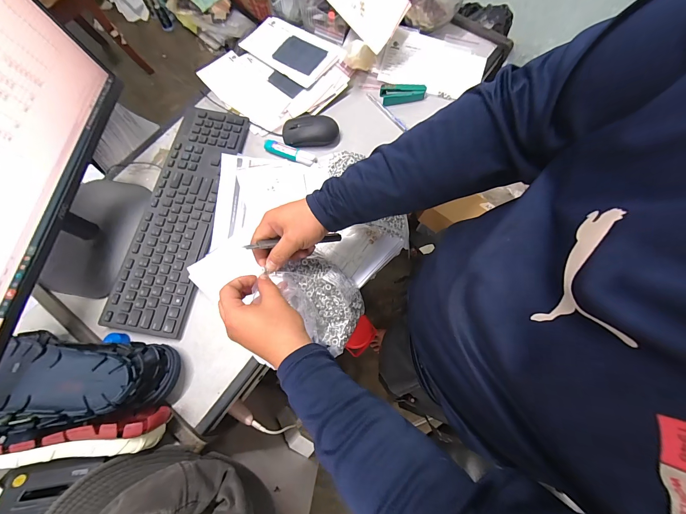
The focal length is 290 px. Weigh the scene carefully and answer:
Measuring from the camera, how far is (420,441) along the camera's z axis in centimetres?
25.9

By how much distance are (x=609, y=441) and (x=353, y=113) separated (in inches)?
23.92

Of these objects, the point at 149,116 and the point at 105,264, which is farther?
the point at 149,116

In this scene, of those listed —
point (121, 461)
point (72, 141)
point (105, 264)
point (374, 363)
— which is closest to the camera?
point (121, 461)

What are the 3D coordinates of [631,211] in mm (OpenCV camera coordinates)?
(157, -25, 158)

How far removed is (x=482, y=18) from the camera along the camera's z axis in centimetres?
71.0

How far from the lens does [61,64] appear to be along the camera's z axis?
400 millimetres

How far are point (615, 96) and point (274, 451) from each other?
0.780 metres

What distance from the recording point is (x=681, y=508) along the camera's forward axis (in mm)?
117

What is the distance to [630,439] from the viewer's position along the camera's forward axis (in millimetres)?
135

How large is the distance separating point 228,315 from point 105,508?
0.865 ft

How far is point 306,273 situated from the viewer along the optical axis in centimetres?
41.9

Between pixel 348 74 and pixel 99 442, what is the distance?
74.3 cm

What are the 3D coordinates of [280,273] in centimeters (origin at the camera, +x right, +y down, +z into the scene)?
(-8.5, 2.3, 39.8)

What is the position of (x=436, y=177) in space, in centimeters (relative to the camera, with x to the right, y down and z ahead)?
(9.6, -8.2, 29.9)

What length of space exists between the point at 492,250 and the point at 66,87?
23.18 inches

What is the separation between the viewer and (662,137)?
15.1 cm

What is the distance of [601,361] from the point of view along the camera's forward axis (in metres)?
0.155

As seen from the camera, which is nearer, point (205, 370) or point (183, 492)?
point (183, 492)

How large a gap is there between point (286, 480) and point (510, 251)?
64.1cm

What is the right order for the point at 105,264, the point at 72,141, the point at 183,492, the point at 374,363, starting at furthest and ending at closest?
the point at 374,363 → the point at 105,264 → the point at 72,141 → the point at 183,492

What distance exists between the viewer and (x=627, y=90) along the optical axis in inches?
7.28

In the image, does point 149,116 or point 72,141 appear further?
point 149,116
